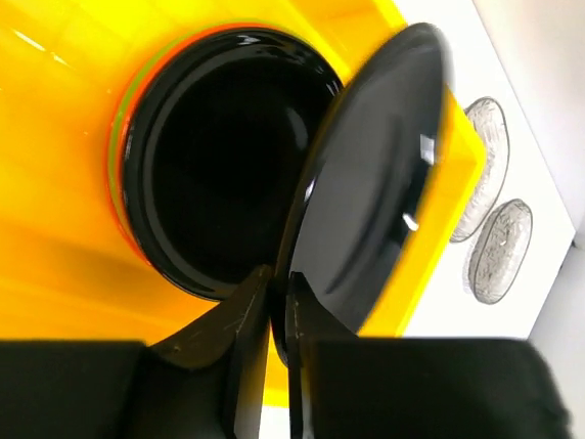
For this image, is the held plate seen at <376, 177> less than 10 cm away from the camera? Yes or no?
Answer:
no
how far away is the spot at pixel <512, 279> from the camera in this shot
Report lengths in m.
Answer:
0.624 m
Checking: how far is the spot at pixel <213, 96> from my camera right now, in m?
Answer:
0.194 m
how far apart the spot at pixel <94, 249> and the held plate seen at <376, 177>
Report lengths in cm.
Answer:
15.4 cm
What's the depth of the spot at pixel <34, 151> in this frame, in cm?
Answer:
18.9 cm
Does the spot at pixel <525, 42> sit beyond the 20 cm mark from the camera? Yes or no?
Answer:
yes
